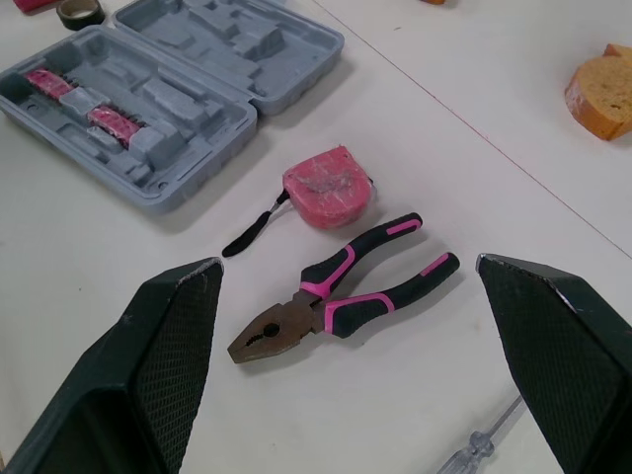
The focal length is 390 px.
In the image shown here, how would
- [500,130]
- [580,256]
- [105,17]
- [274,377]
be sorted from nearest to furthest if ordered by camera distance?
[274,377] → [580,256] → [500,130] → [105,17]

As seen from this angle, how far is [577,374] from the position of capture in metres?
0.07

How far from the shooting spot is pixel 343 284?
0.826 ft

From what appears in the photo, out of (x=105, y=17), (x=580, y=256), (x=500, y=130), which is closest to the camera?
(x=580, y=256)

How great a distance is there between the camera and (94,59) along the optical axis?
0.35 metres

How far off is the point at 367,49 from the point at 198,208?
24.4 centimetres

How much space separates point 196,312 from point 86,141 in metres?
0.28

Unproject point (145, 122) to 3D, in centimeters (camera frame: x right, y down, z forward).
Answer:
(-13.9, -9.2, 31.3)

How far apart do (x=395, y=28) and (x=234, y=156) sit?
244mm

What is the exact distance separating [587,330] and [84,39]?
1.450 ft

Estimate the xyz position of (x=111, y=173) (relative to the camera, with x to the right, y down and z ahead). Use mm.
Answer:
(-146, -45, 274)

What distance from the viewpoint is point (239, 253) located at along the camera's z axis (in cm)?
26.3

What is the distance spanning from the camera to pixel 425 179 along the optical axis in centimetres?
30.2

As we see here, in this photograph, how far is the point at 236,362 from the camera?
0.22 meters

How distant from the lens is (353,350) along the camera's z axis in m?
0.23

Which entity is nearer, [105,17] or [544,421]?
[544,421]

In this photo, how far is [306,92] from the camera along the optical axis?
0.35 meters

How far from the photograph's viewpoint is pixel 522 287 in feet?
0.27

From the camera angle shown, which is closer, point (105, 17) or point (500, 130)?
point (500, 130)

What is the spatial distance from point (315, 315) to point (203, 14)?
0.33 meters

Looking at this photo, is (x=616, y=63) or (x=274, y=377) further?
(x=616, y=63)

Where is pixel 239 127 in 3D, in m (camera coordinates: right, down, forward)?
(-0.060, -0.084, 0.301)

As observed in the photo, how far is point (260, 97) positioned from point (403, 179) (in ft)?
0.45
